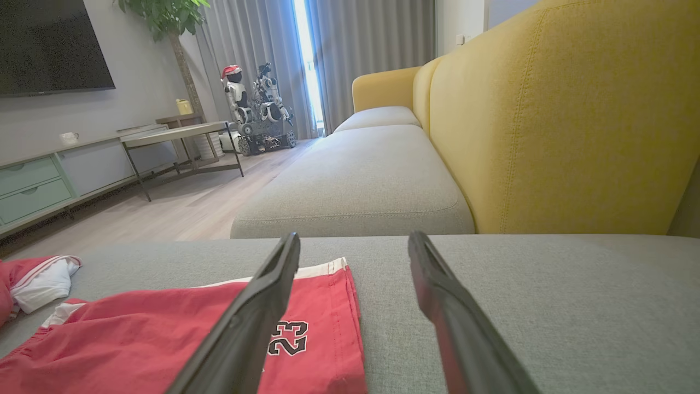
**Question:** Which one is farther, camera-wise: point (50, 289) or point (249, 163)? Return JSON.
**Answer:** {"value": "point (249, 163)"}

**Question:** Which is nearer to us in this shot, point (588, 339) or point (391, 57)? Return JSON.
**Answer:** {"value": "point (588, 339)"}

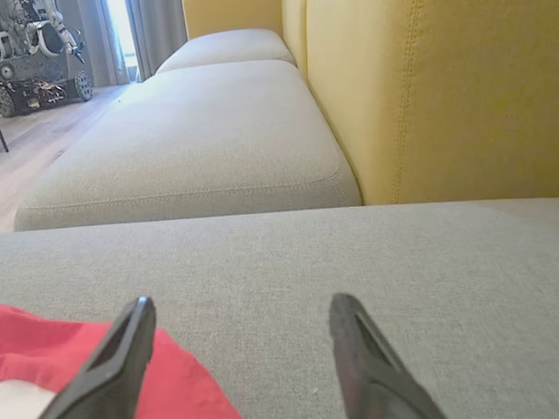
**Question:** Which one is farther, camera-wise: point (85, 84) or point (11, 136)? Return JSON.
**Answer:** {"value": "point (85, 84)"}

**Question:** Which is nearer to us in this shot, point (523, 378) or point (19, 58)? Return JSON.
**Answer:** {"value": "point (523, 378)"}

